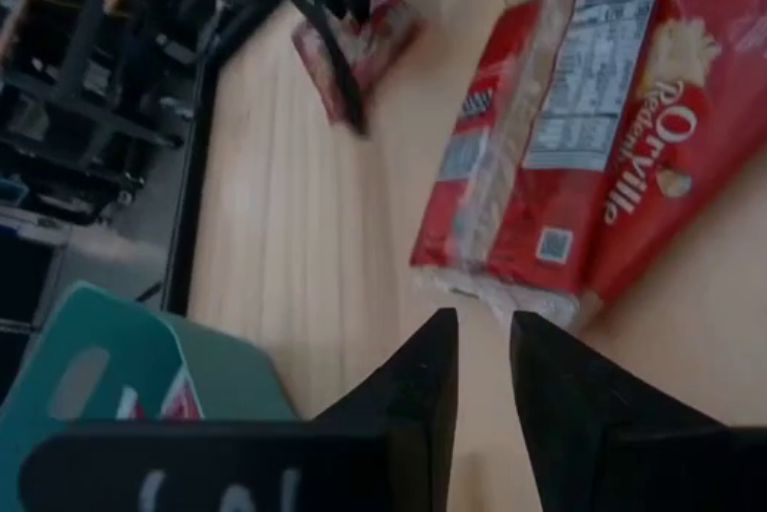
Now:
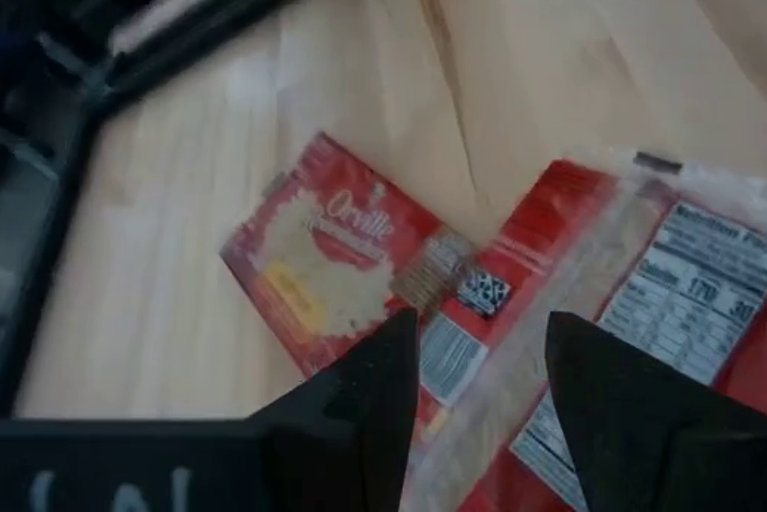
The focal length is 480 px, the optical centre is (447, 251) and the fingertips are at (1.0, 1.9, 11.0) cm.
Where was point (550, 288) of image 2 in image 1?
[519, 76]
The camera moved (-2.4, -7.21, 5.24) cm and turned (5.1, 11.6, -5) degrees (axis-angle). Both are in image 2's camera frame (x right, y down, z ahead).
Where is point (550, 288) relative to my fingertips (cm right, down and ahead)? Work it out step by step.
Match in image 1: (519, 76)
Lens distortion: small
Without the rotation = (519, 76) rotated by (-5.1, -11.6, 5) degrees = (433, 127)
Parallax in y = 127 - 288 = -161 px
Pixels from centre = 127 - 251 = -124 px
Depth = (focal length * move down - pixels from centre * move ahead) / parallax = (480 * (-7.21) - (-124) * 5.24) / (-161) = (-3460.8 - (-649.76)) / (-161) = -2811.04 / (-161) = 17.5 cm
Right of the camera = (x - centre x) * depth / focal length = (550 - 447) * 17.5 / 480 = 3.8 cm
Down from the camera = (y - centre y) * depth / focal length = (288 - 251) * 17.5 / 480 = 1.3 cm
Offset = (right, down, depth) - fingertips = (3.8, 1.3, 17.5) - (1.0, 1.9, 11.0) = (2.8, -0.6, 6.5) cm
Between the fingers? no
